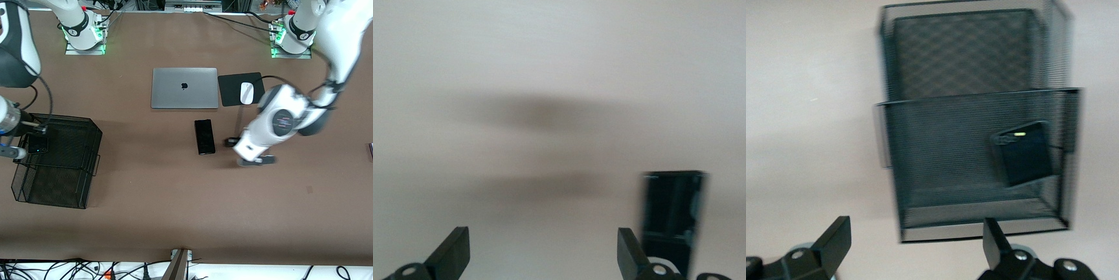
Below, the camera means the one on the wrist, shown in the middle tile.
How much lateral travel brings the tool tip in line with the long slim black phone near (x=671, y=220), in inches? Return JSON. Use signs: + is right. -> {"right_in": 5.0}
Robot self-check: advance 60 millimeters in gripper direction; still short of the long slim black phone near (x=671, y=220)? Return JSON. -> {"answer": true}
